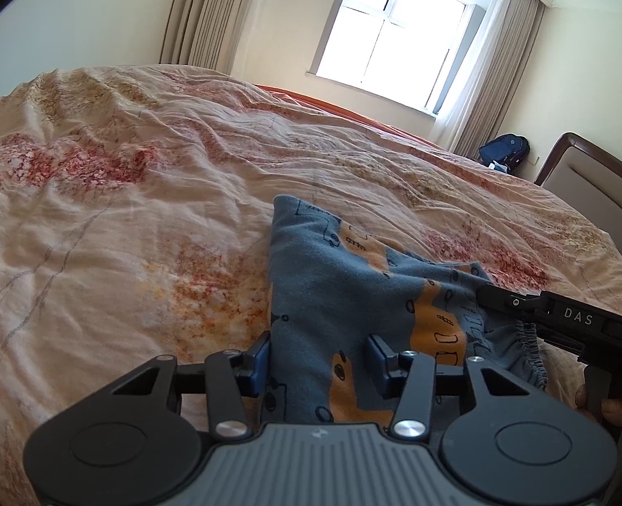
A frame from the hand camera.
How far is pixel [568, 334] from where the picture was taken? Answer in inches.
5.7 inches.
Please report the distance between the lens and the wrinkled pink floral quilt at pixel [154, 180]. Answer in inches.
10.0 inches.
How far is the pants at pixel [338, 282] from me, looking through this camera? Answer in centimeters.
16.4 centimeters.
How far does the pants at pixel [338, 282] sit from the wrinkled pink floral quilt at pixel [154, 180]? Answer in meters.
0.205 meters.
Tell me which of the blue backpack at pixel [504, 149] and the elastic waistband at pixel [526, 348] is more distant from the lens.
The blue backpack.
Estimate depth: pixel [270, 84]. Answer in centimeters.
235.8 centimeters.
